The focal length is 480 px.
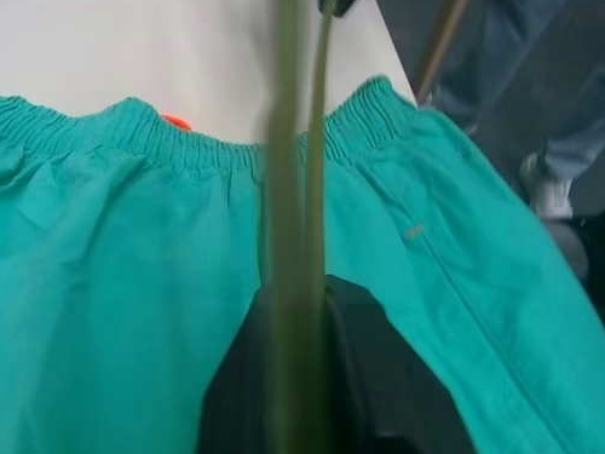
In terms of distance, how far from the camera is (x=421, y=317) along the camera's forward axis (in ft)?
0.589

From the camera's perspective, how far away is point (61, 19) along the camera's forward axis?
275 millimetres

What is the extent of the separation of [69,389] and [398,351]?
0.411ft

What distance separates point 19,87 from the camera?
23.9 centimetres

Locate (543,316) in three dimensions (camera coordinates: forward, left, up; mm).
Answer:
(177, -87, -33)

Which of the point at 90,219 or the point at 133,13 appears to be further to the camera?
the point at 133,13

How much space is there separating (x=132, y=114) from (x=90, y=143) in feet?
0.077

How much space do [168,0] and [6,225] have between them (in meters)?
0.185

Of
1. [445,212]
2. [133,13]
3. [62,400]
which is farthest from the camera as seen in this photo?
[133,13]

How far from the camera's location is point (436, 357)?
0.171 metres

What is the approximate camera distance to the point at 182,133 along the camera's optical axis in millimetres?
221

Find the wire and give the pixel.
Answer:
(293, 196)

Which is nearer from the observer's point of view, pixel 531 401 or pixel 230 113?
pixel 531 401

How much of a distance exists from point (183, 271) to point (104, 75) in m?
0.135

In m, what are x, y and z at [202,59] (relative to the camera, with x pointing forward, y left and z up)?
(0.267, 0.056, 0.093)

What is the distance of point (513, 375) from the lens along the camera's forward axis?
16.7 centimetres

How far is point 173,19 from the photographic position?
0.939 ft

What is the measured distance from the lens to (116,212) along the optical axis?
19.0 cm
